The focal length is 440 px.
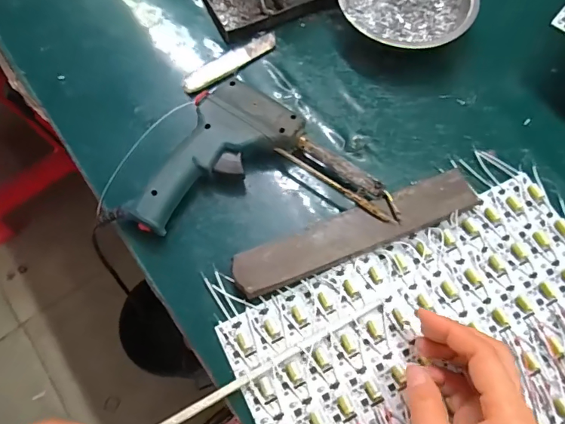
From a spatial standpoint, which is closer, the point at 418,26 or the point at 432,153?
the point at 432,153

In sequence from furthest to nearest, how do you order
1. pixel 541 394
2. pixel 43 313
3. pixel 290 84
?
pixel 43 313 > pixel 290 84 > pixel 541 394

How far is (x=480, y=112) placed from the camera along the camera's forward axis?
0.40 meters

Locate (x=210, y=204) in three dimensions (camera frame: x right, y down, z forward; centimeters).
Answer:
(-6.0, -0.7, 36.3)

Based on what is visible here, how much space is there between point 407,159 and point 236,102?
0.515ft

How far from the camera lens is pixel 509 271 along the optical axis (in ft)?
1.13

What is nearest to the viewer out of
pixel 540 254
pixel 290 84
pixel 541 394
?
pixel 541 394

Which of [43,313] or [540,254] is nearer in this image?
[540,254]

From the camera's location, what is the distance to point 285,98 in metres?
0.40

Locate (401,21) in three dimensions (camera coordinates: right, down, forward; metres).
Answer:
(0.118, -0.189, 0.434)

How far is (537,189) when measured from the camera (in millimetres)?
368

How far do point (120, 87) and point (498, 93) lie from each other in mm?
357

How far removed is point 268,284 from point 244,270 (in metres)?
0.02

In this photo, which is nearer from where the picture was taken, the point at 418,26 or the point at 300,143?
the point at 300,143

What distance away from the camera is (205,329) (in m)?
0.33

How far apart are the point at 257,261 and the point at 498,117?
0.852 feet

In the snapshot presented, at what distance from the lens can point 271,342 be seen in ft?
1.06

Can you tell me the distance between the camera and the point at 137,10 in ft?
1.48

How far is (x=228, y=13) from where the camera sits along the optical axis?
1.429 feet

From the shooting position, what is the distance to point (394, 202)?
1.138 ft

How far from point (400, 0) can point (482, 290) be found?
0.30 meters

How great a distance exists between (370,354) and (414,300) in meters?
0.05

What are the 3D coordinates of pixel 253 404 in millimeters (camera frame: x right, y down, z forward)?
(-21, 135, 307)
